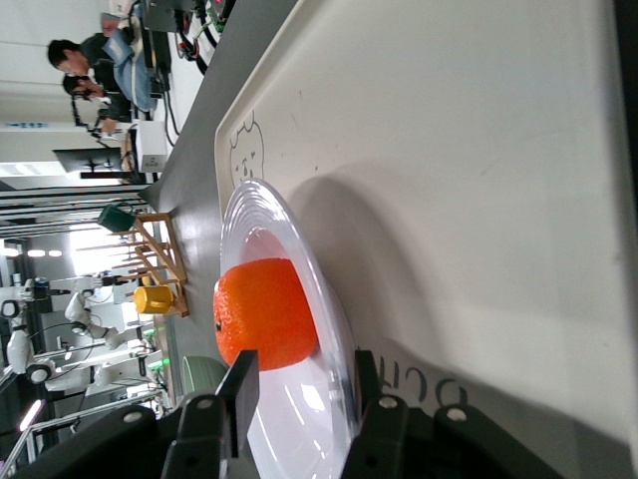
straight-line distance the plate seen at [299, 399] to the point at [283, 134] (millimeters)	186
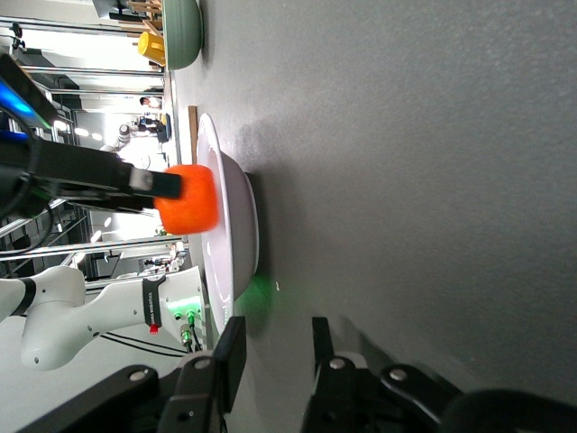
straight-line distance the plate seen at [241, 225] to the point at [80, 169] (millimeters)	141
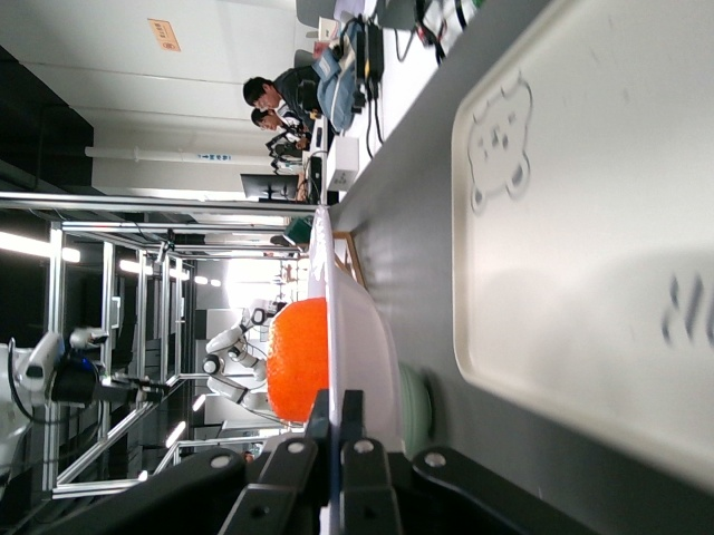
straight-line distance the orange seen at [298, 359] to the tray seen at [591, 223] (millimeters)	190
